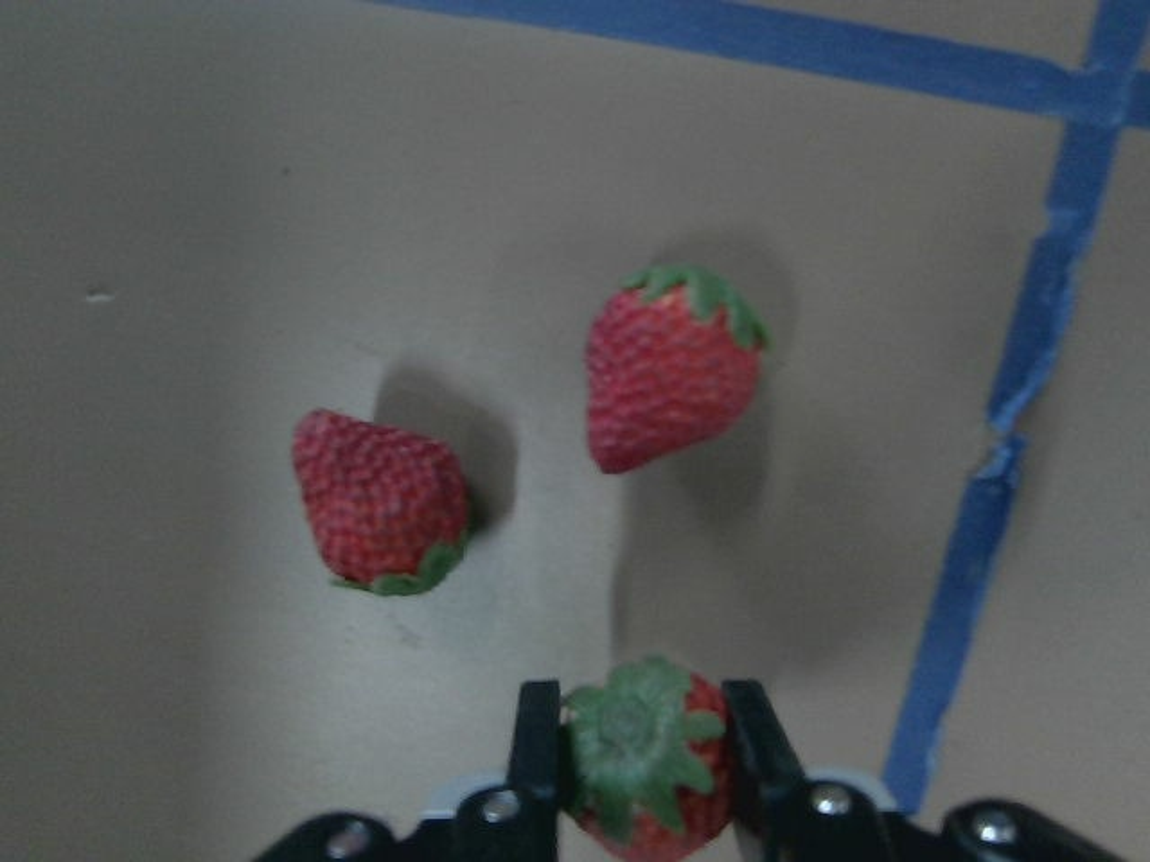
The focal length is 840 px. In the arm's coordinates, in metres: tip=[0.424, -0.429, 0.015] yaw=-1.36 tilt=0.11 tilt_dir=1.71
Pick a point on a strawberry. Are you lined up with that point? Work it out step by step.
Strawberry: at (385, 492)
Going straight down, the gripper lands at: (641, 733)
Error right in the picture ~ -0.045 m
Error up in the picture ~ 0.048 m
Picture right, in the arm's axes = (cos(yaw), sin(yaw)) = (cos(-1.36), sin(-1.36)) = (0.209, -0.978)
Picture up, in the arm's axes = (-sin(yaw), cos(yaw)) = (0.978, 0.209)
Move = error right * picture right + error up * picture up = -0.045 * (0.209, -0.978) + 0.048 * (0.978, 0.209) = (0.038, 0.054) m
Target = tip + move = (0.424, -0.429) + (0.038, 0.054) = (0.462, -0.375) m
Length of the move = sqrt(0.038**2 + 0.054**2) = 0.066 m
Lined up (within 0.02 m)? 0.066 >= 0.02, so no
